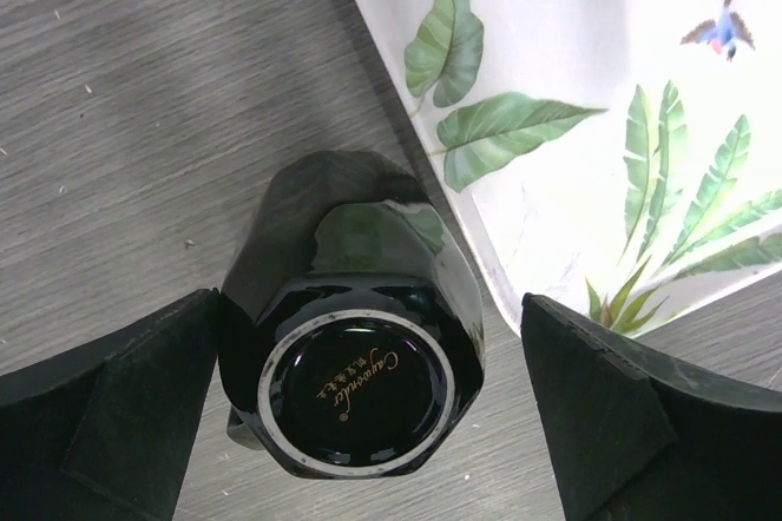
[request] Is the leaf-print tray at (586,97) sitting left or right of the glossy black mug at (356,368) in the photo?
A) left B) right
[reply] B
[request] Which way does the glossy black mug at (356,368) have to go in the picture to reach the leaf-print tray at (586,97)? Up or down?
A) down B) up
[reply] B
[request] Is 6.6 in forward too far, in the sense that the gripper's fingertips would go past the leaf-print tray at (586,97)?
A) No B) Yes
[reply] B
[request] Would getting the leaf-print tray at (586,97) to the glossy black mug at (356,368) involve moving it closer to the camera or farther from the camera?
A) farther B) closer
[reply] B
